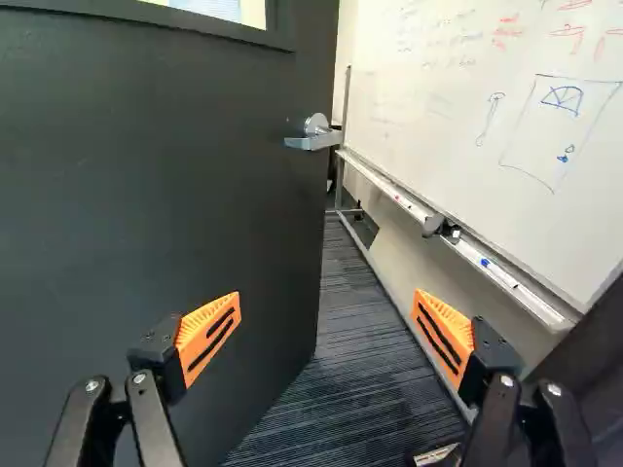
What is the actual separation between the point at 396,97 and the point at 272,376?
1340mm

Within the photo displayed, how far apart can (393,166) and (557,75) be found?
70.8 cm

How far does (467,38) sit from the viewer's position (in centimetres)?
72.1

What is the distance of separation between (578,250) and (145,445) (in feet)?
2.54

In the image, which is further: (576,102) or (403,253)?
(403,253)

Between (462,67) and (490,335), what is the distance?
0.97 meters

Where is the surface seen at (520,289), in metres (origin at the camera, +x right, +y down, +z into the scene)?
(0.529, 0.118, 0.601)

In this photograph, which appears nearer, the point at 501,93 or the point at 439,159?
the point at 501,93

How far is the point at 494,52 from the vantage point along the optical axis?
64.1 centimetres

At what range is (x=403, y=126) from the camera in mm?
1078

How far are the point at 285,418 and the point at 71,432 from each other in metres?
1.04

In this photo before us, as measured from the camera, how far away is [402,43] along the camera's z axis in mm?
1019

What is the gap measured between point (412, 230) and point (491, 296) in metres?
0.54

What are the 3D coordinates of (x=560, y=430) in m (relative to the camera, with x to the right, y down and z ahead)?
(0.090, 0.070, 0.082)

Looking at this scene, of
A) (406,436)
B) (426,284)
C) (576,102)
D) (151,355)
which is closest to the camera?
(151,355)

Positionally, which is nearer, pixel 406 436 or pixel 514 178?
pixel 514 178

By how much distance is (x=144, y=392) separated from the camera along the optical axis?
0.315ft

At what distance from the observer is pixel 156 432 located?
82mm

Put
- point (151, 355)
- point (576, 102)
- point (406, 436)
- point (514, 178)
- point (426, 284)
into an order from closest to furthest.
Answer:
point (151, 355)
point (576, 102)
point (514, 178)
point (406, 436)
point (426, 284)

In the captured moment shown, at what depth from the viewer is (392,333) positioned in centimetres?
126.0

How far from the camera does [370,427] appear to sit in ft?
2.96

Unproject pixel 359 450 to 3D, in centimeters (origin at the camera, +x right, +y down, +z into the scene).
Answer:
(14.6, 75.9, 84.1)

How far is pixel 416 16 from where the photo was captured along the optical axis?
3.006 ft
